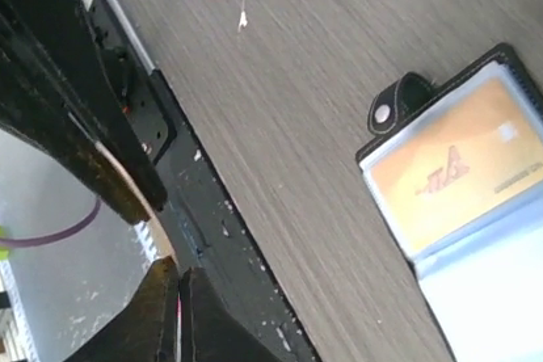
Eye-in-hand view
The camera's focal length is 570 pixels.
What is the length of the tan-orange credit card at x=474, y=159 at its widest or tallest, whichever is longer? 8.6 centimetres.
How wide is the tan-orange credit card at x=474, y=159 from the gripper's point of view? 5.3 centimetres.
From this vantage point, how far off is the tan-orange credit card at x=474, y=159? 28.3 centimetres.
